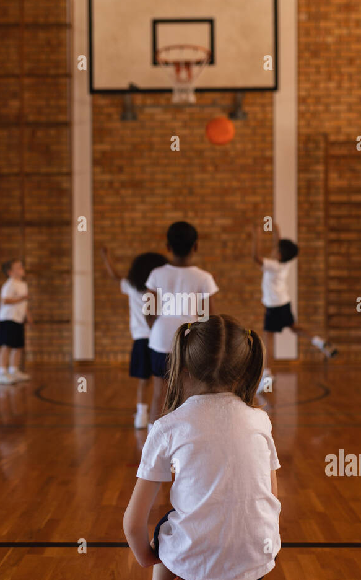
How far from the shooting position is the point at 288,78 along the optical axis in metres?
8.58

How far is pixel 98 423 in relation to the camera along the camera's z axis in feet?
16.9

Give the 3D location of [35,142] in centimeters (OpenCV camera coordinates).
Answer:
(-173, -176, 868)

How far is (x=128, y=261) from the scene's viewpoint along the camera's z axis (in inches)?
341

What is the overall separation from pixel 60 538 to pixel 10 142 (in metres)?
6.70

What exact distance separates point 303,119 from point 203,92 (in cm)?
122

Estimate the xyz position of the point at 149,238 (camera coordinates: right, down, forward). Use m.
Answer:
(-0.37, -0.61, 8.62)

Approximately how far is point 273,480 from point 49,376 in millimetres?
6094

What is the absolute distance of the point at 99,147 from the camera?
8637 mm

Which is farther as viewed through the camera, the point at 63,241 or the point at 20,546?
the point at 63,241

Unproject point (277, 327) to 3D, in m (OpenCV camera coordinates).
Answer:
(0.93, 0.36, 6.93)

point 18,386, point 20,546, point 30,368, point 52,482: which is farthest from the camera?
point 30,368

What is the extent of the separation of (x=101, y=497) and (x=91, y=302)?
17.4 feet

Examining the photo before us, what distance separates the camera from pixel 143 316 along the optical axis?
4.85 metres

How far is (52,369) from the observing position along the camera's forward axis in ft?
27.2

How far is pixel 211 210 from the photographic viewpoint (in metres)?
8.62

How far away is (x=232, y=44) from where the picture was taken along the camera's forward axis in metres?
8.52

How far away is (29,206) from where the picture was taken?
28.4ft

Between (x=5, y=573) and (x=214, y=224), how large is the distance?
21.3 ft

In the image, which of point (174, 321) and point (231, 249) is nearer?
point (174, 321)

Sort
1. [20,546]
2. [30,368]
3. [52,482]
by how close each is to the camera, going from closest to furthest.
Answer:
[20,546], [52,482], [30,368]

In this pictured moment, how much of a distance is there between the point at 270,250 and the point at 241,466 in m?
7.03

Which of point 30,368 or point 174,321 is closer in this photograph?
point 174,321
